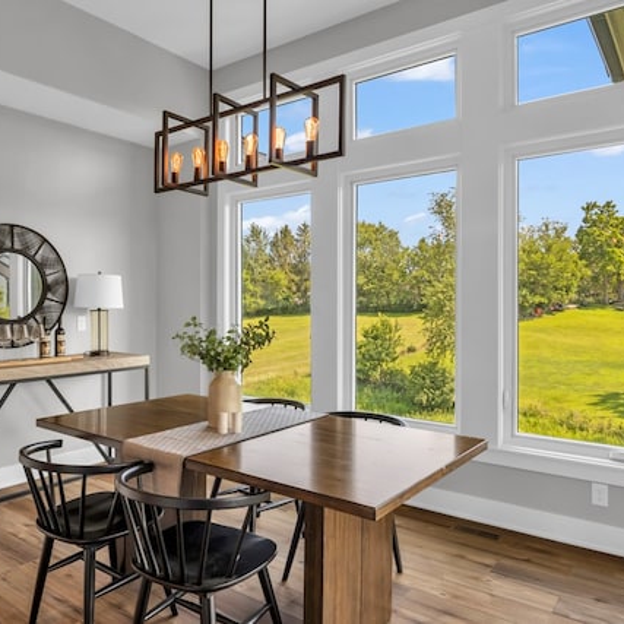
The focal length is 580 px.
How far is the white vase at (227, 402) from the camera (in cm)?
247.1
